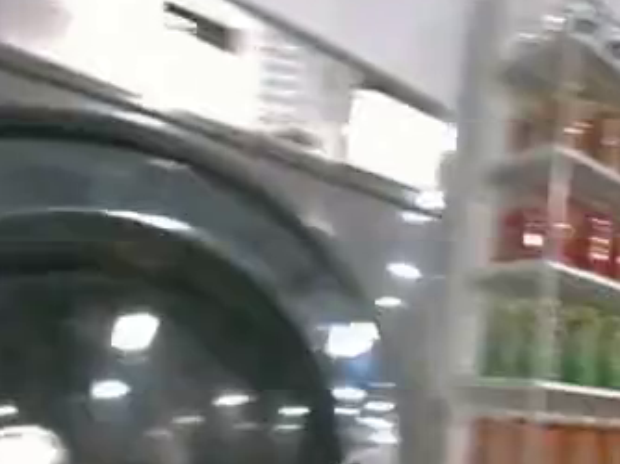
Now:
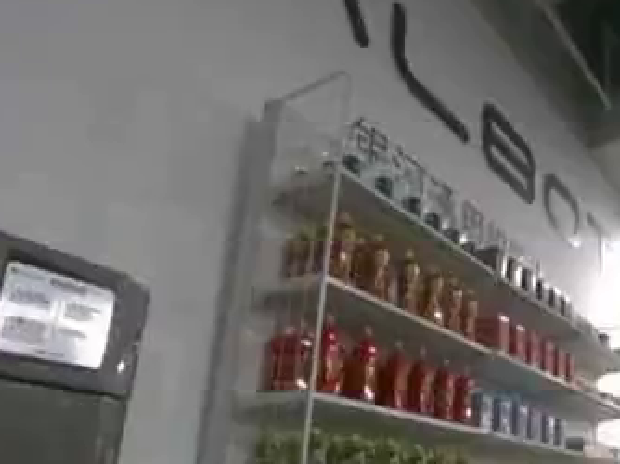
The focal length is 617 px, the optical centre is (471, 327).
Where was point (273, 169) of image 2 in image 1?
[500, 41]
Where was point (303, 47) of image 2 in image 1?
out of view
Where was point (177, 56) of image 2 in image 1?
out of view
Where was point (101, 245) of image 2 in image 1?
hidden
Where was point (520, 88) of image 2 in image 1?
out of view
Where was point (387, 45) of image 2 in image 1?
out of view
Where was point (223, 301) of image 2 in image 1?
[458, 179]
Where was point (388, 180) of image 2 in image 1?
out of view
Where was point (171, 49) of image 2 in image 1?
out of view
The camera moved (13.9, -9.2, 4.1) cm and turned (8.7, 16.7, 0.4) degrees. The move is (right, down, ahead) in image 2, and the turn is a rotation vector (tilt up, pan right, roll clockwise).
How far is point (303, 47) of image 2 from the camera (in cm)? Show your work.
In image 1: out of view, so can't triangulate
Depth by eye ≈ 224.7 cm
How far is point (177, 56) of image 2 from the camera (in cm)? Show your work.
In image 1: out of view, so can't triangulate
Depth by eye ≈ 178.6 cm
